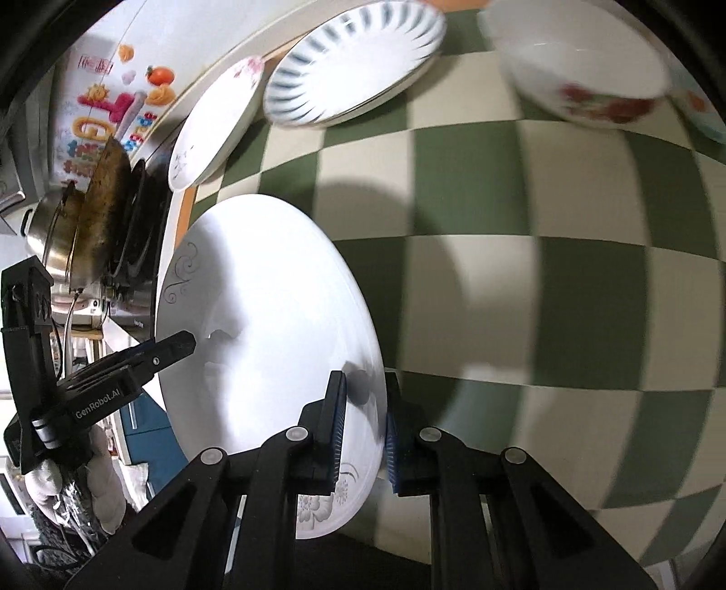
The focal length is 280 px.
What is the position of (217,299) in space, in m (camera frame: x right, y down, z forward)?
(-0.105, -0.007, 0.183)

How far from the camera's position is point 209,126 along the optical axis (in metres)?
0.307

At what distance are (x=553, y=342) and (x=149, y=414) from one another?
1323 mm

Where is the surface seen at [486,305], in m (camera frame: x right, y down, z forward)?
(0.064, -0.002, 0.138)

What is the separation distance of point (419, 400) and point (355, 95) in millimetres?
230

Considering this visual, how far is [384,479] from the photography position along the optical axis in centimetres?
16.1

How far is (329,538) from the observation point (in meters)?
0.179

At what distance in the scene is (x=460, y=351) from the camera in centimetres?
14.4

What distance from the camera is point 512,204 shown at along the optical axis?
13.0 cm

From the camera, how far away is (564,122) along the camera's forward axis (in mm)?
109

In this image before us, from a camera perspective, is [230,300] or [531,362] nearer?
[531,362]

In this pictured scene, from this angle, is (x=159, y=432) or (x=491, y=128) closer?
(x=491, y=128)

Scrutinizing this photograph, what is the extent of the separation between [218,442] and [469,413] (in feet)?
0.598

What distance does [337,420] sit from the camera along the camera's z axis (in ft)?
0.282

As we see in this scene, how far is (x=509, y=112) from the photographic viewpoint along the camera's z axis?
126 millimetres

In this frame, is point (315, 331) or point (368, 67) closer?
point (315, 331)

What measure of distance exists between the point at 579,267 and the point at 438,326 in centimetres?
8.6

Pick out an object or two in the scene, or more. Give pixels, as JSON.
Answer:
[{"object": "metal pot", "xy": [49, 236]}]
